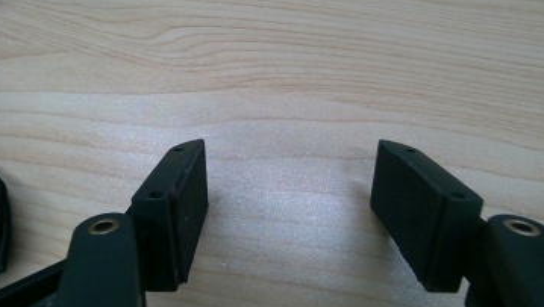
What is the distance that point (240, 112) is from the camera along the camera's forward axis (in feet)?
0.415

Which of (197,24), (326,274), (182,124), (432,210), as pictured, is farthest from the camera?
(197,24)

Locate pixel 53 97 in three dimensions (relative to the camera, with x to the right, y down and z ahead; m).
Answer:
(-0.087, -0.022, 0.128)

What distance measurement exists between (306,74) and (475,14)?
0.092 meters

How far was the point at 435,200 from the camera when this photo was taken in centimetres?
6.8

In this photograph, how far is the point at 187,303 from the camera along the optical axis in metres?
0.094

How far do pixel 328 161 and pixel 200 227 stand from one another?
0.164ft

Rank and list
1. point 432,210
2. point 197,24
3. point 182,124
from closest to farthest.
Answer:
1. point 432,210
2. point 182,124
3. point 197,24

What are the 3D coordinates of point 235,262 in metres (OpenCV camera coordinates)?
(-0.011, 0.033, 0.100)

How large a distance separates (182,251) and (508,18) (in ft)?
0.587

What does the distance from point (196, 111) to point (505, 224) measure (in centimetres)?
10.2

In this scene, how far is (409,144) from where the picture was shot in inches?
4.81

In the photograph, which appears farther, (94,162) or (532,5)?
(532,5)

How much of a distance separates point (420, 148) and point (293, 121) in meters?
0.047

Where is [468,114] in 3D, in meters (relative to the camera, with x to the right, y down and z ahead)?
(0.076, -0.015, 0.129)

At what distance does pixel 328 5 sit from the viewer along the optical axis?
0.521ft

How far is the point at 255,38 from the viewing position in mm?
147

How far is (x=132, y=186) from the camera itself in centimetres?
11.0

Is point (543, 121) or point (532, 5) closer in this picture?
point (543, 121)

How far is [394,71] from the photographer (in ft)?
0.456

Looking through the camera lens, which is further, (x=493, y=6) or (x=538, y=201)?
(x=493, y=6)

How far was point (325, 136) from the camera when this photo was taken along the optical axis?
12.2 cm
